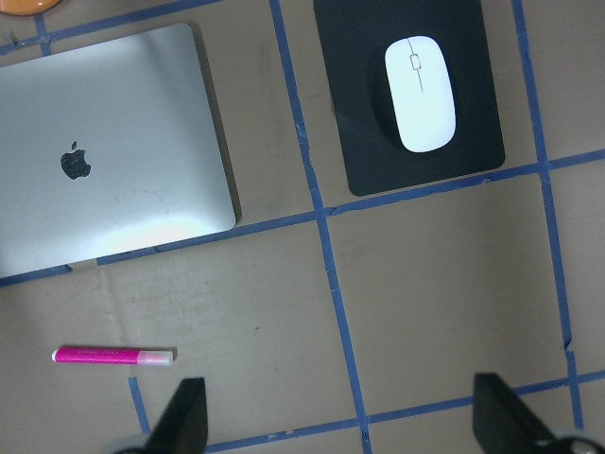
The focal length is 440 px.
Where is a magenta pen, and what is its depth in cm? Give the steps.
Location: (66, 354)
Endpoints: (52, 354), (172, 358)
Size in pixels = sqrt((172 - 52)**2 + (358 - 354)**2) = 120 px
Actual size ~ 13.6 cm
Distance = focal length * actual size / size in pixels = 440 * 13.6 / 120 = 49.9 cm
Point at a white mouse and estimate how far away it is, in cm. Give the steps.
Location: (417, 71)
Endpoints: (410, 37), (432, 149)
Size in pixels = sqrt((432 - 410)**2 + (149 - 37)**2) = 114 px
Actual size ~ 11.2 cm
Distance = focal length * actual size / size in pixels = 440 * 11.2 / 114 = 43.2 cm
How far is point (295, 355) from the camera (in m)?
0.49
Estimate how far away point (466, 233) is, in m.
0.47
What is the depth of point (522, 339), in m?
0.48
